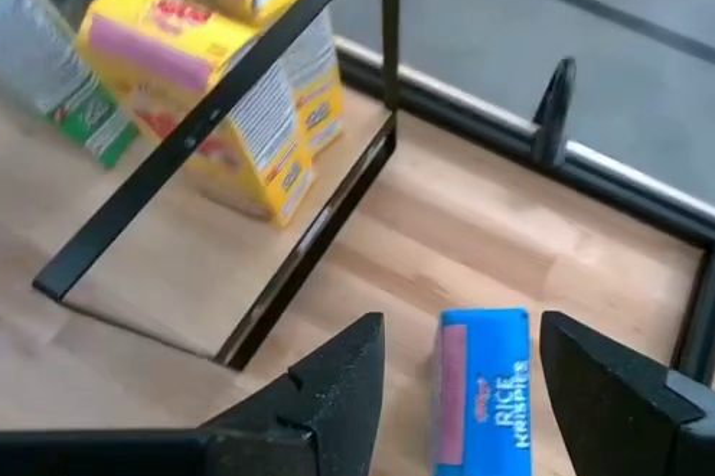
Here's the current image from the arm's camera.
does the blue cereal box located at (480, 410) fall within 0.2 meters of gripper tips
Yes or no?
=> yes
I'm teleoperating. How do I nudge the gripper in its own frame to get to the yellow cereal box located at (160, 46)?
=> left 0.114 meters, up 0.066 meters, forward 0.102 meters
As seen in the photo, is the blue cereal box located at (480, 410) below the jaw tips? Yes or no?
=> yes
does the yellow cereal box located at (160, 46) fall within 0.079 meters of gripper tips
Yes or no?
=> no
